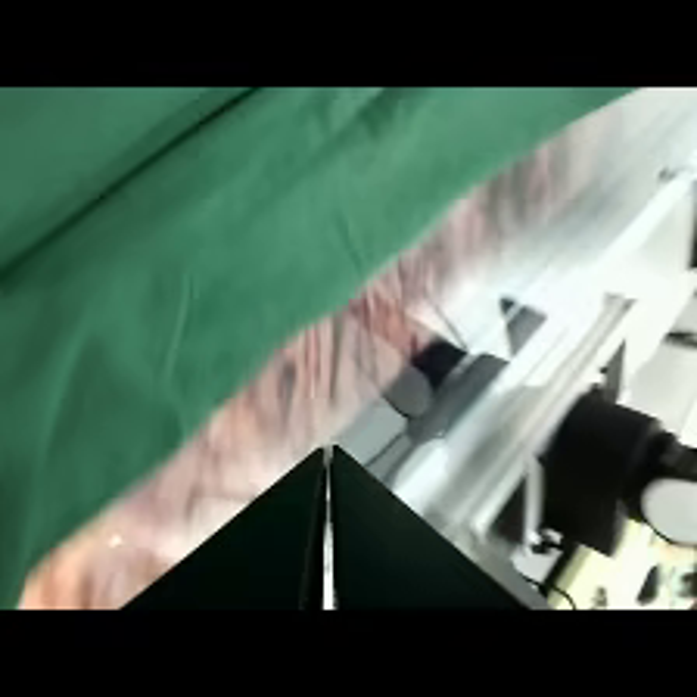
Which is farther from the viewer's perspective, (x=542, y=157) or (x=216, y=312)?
(x=542, y=157)

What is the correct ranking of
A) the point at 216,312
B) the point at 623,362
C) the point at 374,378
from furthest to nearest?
the point at 623,362 → the point at 374,378 → the point at 216,312

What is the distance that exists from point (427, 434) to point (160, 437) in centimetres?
25.3

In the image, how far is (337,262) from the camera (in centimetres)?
36.7

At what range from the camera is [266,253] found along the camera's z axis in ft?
1.055

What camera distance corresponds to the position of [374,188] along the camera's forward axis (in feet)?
1.211

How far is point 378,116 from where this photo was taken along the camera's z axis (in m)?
0.350

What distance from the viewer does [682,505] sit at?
605 millimetres

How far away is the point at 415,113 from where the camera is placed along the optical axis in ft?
1.221

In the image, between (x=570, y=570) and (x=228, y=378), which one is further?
(x=570, y=570)

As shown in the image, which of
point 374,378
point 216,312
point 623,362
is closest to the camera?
point 216,312

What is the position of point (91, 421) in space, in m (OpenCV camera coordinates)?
(-0.087, 0.023, 0.280)

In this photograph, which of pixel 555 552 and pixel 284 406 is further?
pixel 555 552

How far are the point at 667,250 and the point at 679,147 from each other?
135 millimetres

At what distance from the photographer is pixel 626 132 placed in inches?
25.23

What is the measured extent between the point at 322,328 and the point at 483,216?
168mm

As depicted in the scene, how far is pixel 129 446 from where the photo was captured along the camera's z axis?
301mm

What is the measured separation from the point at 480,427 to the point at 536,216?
166 mm

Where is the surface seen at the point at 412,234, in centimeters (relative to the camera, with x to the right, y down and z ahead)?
(4.8, -7.0, 41.4)

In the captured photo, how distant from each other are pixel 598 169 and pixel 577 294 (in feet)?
0.348

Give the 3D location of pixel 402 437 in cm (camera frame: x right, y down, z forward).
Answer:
(5.3, 5.2, 50.8)

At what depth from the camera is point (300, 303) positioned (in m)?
0.355

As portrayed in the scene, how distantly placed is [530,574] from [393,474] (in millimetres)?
359
